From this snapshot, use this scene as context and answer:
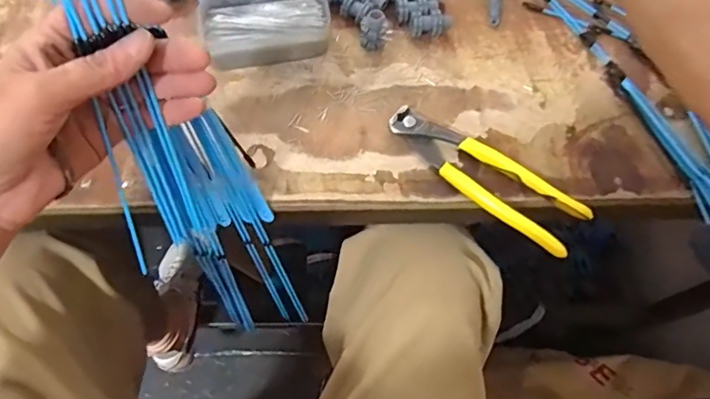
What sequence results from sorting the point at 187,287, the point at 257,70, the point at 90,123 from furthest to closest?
the point at 187,287 > the point at 257,70 > the point at 90,123

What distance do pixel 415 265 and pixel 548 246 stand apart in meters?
0.11

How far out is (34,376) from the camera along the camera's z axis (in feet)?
1.45

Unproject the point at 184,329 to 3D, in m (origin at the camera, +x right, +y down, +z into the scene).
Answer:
(-0.292, 0.218, 0.891)

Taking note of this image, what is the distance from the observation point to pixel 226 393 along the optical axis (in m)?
1.13

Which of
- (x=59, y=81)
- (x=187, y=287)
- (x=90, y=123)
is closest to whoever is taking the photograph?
(x=59, y=81)

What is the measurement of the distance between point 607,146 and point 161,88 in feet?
1.22

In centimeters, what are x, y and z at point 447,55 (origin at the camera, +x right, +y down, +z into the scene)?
(8.4, -13.7, 50.3)

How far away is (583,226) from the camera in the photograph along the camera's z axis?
3.313 feet

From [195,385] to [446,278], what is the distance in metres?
0.84

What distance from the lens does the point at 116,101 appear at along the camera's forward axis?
281 mm

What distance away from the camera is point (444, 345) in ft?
1.52

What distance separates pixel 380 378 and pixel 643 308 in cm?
75.6

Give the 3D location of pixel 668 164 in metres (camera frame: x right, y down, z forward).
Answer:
(0.254, -0.032, 0.471)

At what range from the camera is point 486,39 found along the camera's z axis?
51.5 cm

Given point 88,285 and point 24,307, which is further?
point 88,285

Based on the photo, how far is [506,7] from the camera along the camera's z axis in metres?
0.53

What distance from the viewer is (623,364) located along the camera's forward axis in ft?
2.76

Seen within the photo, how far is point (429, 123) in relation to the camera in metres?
0.46

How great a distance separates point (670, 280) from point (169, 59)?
100.9 centimetres

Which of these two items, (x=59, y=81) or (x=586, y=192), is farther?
(x=586, y=192)

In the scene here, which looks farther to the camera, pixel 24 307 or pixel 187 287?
pixel 187 287

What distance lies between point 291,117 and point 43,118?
10.29 inches
